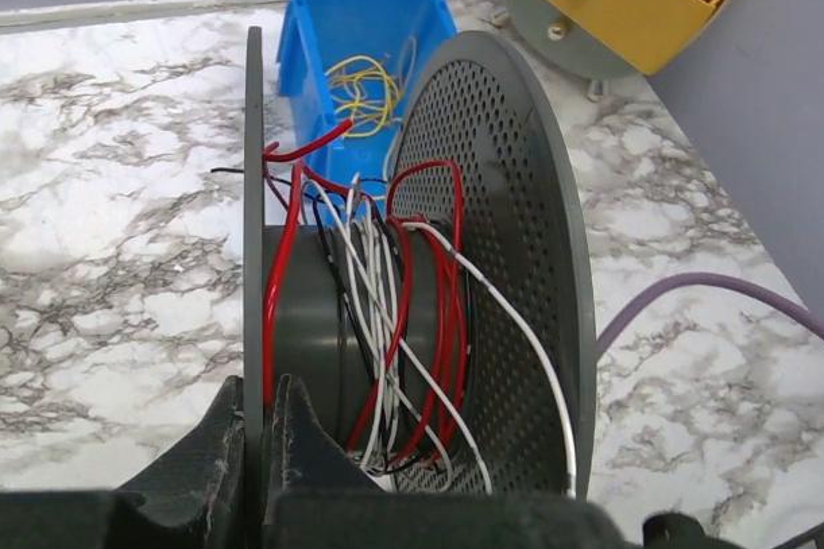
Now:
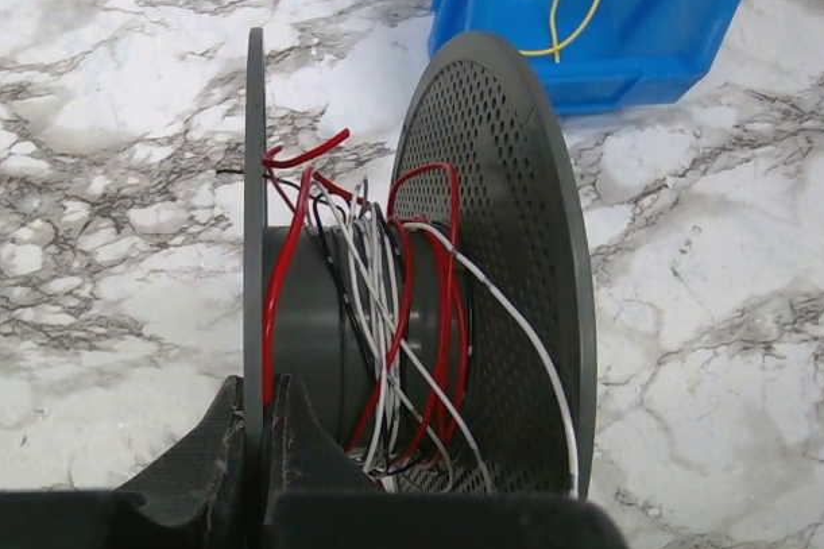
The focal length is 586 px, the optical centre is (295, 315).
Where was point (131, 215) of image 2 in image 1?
[75, 320]
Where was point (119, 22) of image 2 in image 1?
[59, 170]
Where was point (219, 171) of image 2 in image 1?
[146, 285]
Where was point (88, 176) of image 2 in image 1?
[37, 290]
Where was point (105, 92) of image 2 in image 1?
[50, 224]
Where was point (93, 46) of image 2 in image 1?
[38, 188]
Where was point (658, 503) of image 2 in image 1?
hidden
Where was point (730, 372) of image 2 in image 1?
hidden
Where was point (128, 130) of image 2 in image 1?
[70, 253]
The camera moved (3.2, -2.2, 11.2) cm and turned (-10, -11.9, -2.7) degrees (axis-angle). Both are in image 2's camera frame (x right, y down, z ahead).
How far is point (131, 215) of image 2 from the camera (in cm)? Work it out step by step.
Same point in image 1: (75, 320)
Lens distortion: small
Without the rotation = (75, 320) rotated by (10, 11.9, 2.7) degrees = (206, 212)
Parallax in x = 206 − 131 = 75 px
Pixels from centre = 206 − 295 = -89 px
Depth = (focal length × move right − pixels from centre × move ahead) / parallax = (586 × 3.2 − (-89) × 11.2) / 75 = (1875.2 − (-996.8)) / 75 = 2872 / 75 = 38.3 cm
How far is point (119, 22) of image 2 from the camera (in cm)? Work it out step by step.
Same point in image 1: (59, 170)
Lens distortion: small
Without the rotation = (59, 170) rotated by (10, 11.9, 2.7) degrees = (191, 59)
Parallax in x = 191 − 119 = 72 px
Pixels from centre = 191 − 295 = -104 px
Depth = (focal length × move right − pixels from centre × move ahead) / parallax = (586 × 3.2 − (-104) × 11.2) / 72 = (1875.2 − (-1164.8)) / 72 = 3040 / 72 = 42.2 cm
